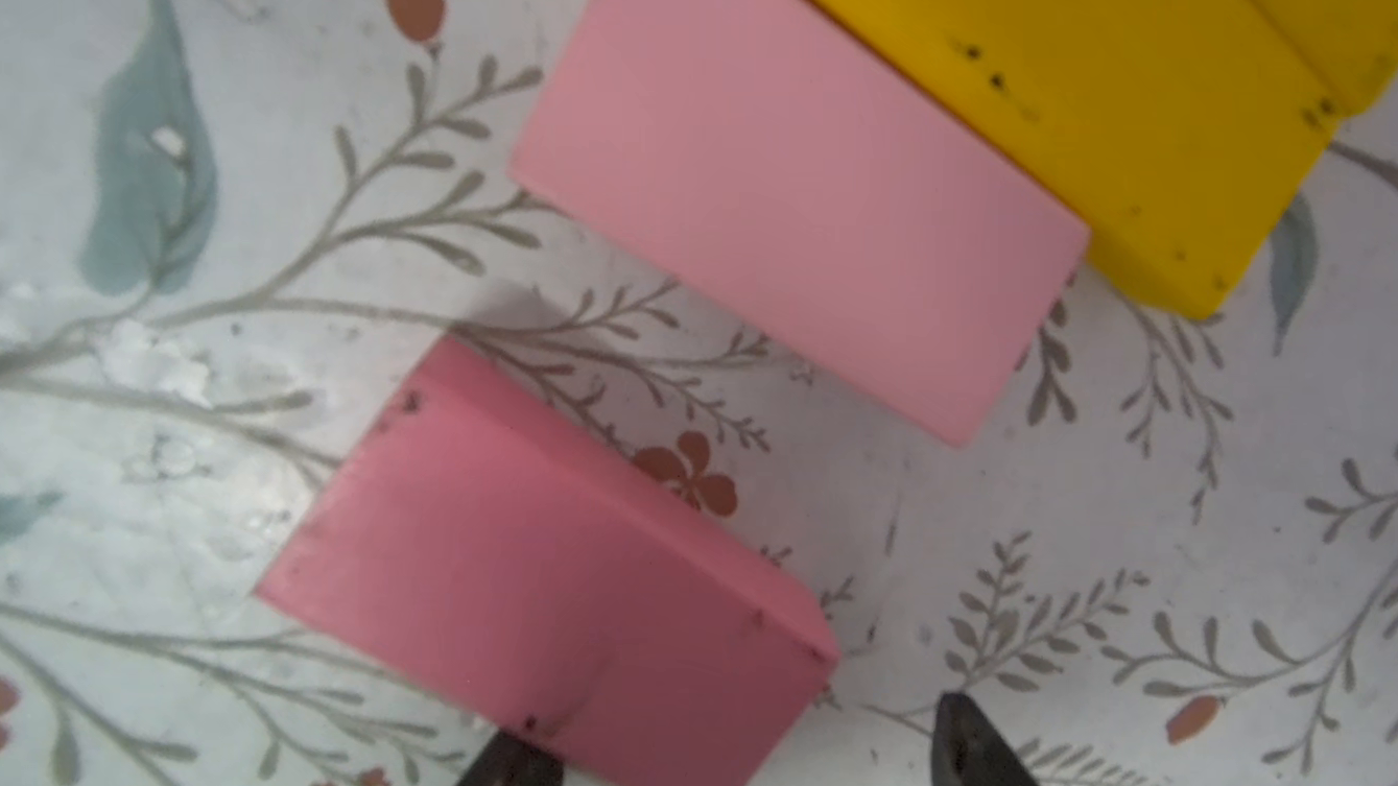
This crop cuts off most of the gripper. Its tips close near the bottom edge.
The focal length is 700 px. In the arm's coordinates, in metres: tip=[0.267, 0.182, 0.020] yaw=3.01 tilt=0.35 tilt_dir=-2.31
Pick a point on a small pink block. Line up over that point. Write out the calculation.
Small pink block: at (731, 139)
Where the gripper would land: (752, 738)
Gap right in the image ≈ -0.004 m
Gap up in the image ≈ 0.072 m
Image right, in the arm's axes = (cos(yaw), sin(yaw)) = (cos(3.01), sin(3.01)) = (-0.991, 0.131)
Image up, in the arm's axes = (-sin(yaw), cos(yaw)) = (-0.131, -0.991)
Move = gap right · image right + gap up · image up = -0.004 · (-0.991, 0.131) + 0.072 · (-0.131, -0.991) = (-0.005, -0.072) m
New position = tip + move = (0.267, 0.182) + (-0.005, -0.072) = (0.262, 0.110) m
Length of the move = √((-0.005)² + (-0.072)²) = 0.072 m
Already lined up (within 0.02 m)? 0.072 ≥ 0.02, so no
